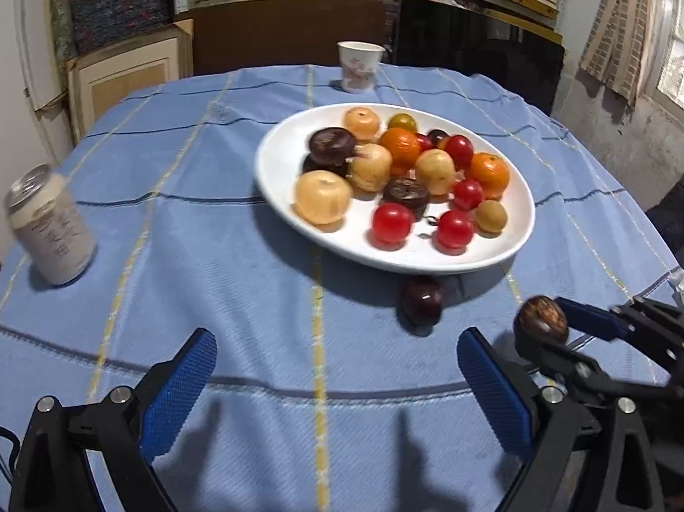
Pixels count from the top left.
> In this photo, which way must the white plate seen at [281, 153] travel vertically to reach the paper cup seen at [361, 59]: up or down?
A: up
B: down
A: up
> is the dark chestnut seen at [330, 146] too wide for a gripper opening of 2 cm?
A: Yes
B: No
A: Yes
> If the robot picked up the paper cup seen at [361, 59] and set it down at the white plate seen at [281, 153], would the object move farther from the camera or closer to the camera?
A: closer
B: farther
A: closer
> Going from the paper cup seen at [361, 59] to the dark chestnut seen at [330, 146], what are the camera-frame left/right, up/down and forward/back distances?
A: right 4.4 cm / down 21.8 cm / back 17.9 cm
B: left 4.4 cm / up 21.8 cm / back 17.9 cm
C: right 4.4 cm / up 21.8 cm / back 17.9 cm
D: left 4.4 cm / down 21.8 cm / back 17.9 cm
D: left 4.4 cm / down 21.8 cm / back 17.9 cm
